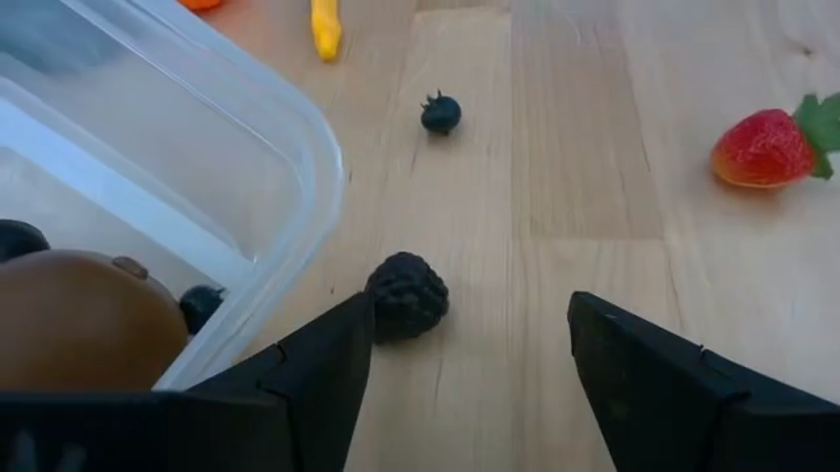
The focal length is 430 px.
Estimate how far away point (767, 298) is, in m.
0.12
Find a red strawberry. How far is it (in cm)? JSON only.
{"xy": [771, 151], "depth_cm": 12.7}
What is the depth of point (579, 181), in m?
0.15
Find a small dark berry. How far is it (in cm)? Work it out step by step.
Pixel: (441, 109)
Endpoints: (430, 131), (449, 97)
Span in pixels = sqrt((449 - 430)**2 + (131 - 97)**2) = 39 px
True span ~ 1.5 cm
Depth = focal length * true span / span in pixels = 430 * 1.5 / 39 = 16.5 cm
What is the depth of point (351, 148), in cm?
17.1
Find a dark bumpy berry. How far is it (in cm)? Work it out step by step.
Pixel: (407, 287)
Endpoints: (400, 253), (415, 336)
Span in pixels = sqrt((415 - 400)**2 + (336 - 253)**2) = 84 px
True span ~ 2.5 cm
Depth = focal length * true span / span in pixels = 430 * 2.5 / 84 = 12.8 cm
